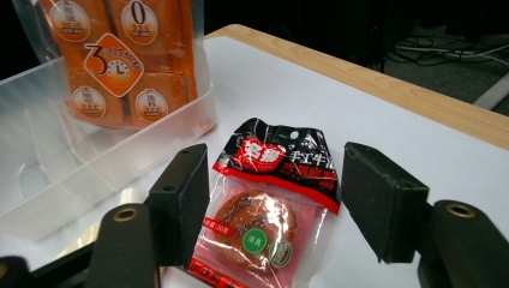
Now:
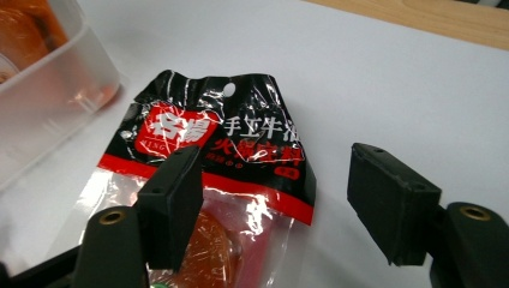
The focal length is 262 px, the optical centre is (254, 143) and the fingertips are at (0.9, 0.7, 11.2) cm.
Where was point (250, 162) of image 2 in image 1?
[305, 177]
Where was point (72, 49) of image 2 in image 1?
[201, 101]
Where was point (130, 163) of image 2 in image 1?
[230, 169]
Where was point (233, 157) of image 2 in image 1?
[295, 173]
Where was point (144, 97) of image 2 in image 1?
[240, 132]
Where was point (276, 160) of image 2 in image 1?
[320, 177]
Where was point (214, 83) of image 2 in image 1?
[284, 130]
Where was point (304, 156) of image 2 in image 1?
[336, 177]
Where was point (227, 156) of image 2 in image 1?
[291, 172]
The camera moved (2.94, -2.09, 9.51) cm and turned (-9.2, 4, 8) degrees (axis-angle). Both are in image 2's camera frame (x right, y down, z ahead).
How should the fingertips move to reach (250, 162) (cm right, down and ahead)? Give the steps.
In image 1: (305, 177)
Lens distortion: small
Without the rotation = (305, 177) rotated by (9.2, -4, -8) degrees = (287, 129)
Shift in x = 287 - 250 = 37 px
Pixels from centre = 287 - 254 = 33 px
Depth = (focal length * move right - pixels from centre * move ahead) / shift = (262 * 2.94 - 33 * 9.51) / 37 = (770.28 - 313.83) / 37 = 456.45 / 37 = 12.3 cm
Right of the camera = (x - centre x) * depth / focal length = (250 - 254) * 12.3 / 262 = -0.2 cm
Down from the camera = (y - centre y) * depth / focal length = (162 - 143) * 12.3 / 262 = 0.9 cm
From the fingertips = (right, down, depth) - fingertips = (-0.2, 0.9, 12.3) - (0.9, 0.7, 11.2) = (-1.1, 0.2, 1.1) cm
Would the fingertips close on that exact spot? maybe
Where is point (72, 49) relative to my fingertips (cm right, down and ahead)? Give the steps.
In image 1: (201, 101)
Lens distortion: small
Without the rotation = (201, 101) rotated by (9.2, -4, -8) degrees = (171, 65)
Shift in x = 171 - 72 = 99 px
Pixels from centre = 171 - 254 = -83 px
Depth = (focal length * move right - pixels from centre * move ahead) / shift = (262 * 2.94 - (-83) * 9.51) / 99 = (770.28 - (-789.33)) / 99 = 1559.61 / 99 = 15.8 cm
Right of the camera ~ -11.1 cm
Down from the camera ~ -5.8 cm
From the fingertips = (right, down, depth) - fingertips = (-11.1, -5.8, 15.8) - (0.9, 0.7, 11.2) = (-12.0, -6.5, 4.6) cm
Would the fingertips close on that exact spot? no
